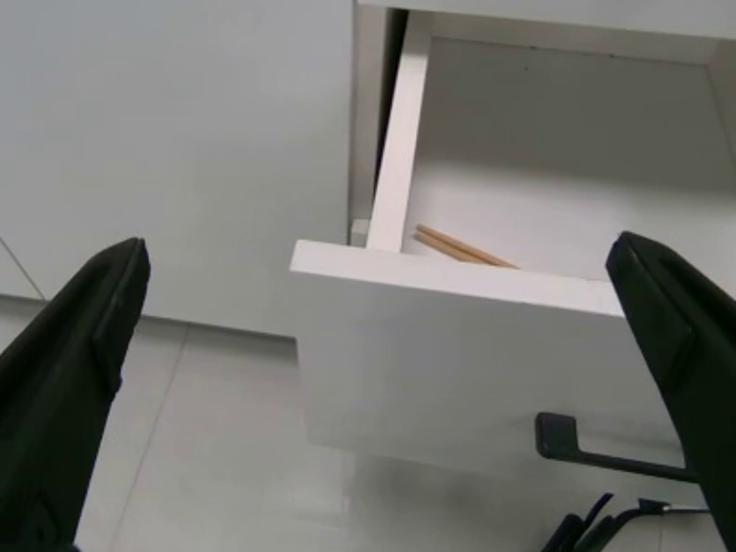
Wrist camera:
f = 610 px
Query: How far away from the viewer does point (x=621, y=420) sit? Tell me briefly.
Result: Roughly 291 mm.
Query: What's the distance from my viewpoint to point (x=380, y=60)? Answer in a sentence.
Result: I'd say 400 mm.
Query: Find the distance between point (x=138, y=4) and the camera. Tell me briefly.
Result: Approximately 385 mm.
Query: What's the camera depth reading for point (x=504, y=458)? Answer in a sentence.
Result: The camera is 352 mm from point (x=504, y=458).
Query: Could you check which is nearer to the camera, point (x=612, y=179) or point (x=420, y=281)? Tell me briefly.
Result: Point (x=420, y=281), I think.
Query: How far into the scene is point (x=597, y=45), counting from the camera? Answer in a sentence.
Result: The depth is 623 mm.
